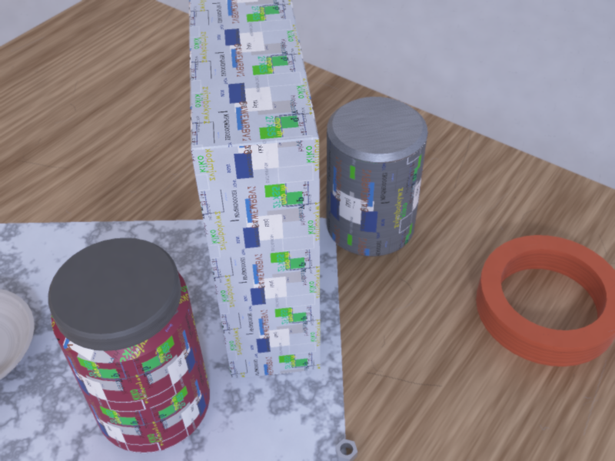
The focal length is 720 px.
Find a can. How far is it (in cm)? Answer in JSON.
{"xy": [373, 174], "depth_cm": 51.5}
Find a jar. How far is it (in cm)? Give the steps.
Location: (131, 343)
Edge pixels: (73, 373), (193, 316)
Span in pixels = sqrt((193 - 73)**2 + (373 - 316)**2) = 133 px
True span ~ 7.4 cm
Depth = focal length * true span / span in pixels = 720 * 7.4 / 133 = 40.1 cm
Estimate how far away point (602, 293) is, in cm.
53.7
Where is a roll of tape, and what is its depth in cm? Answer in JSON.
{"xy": [533, 335], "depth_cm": 50.5}
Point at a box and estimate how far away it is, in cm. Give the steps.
Location: (257, 181)
Edge pixels: (197, 189), (318, 187)
Span in pixels = sqrt((318 - 197)**2 + (189 - 187)**2) = 121 px
True span ~ 6.3 cm
Depth = focal length * true span / span in pixels = 720 * 6.3 / 121 = 37.5 cm
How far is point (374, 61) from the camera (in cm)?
183.6
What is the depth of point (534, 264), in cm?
57.2
